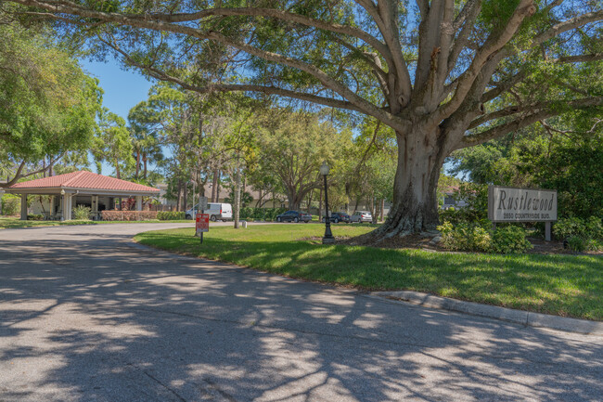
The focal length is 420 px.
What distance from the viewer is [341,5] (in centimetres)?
1420

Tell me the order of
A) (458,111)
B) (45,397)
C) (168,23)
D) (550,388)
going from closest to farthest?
(45,397)
(550,388)
(168,23)
(458,111)

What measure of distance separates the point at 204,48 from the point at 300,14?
12.4 feet

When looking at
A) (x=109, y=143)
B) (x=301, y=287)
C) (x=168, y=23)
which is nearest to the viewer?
(x=301, y=287)

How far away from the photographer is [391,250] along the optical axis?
10664mm

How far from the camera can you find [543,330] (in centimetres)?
610

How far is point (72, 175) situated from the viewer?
39.3 m

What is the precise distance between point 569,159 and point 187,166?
31.9 meters

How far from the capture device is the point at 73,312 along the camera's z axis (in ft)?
19.1

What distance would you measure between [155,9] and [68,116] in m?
18.2

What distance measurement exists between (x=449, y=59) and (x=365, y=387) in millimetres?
10944

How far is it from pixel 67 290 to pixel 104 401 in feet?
15.9

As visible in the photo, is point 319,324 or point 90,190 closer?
point 319,324

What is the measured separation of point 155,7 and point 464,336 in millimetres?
10973

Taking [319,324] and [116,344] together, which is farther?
[319,324]

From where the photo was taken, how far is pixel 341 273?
9273 mm

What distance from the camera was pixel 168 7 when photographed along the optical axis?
11336 mm

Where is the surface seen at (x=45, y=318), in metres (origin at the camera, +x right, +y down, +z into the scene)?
(-3.35, 1.55, 5.46)

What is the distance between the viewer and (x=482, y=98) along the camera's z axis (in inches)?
523

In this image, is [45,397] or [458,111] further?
[458,111]

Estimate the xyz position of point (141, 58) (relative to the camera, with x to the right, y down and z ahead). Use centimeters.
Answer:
(-519, -464, 1352)

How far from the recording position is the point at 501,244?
1062 centimetres

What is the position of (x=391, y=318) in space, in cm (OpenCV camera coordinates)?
(133, 173, 612)
